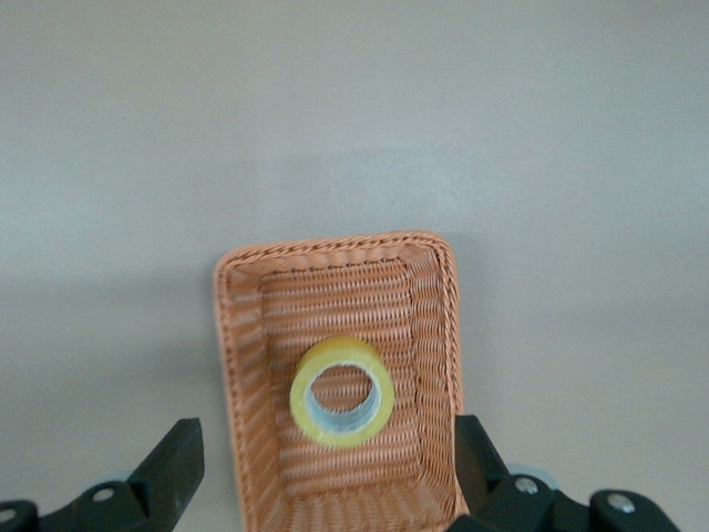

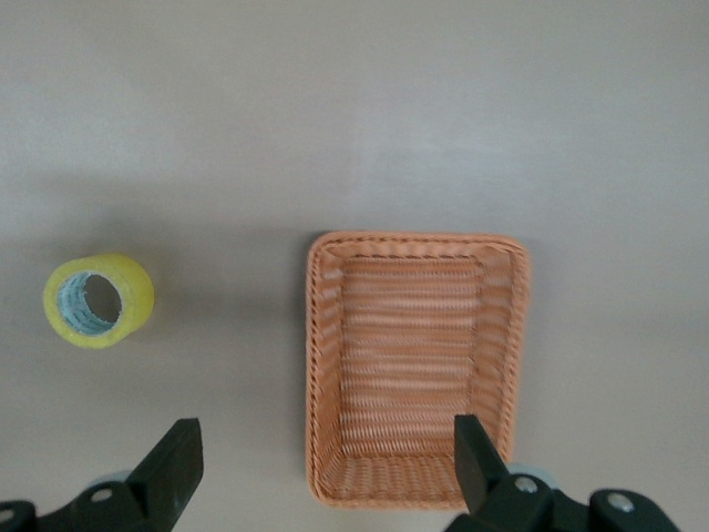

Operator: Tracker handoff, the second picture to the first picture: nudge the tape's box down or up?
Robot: down
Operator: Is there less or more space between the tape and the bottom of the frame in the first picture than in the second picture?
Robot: less
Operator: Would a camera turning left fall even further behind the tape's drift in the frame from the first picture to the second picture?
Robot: no
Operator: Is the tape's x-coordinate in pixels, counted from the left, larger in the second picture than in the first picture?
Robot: no
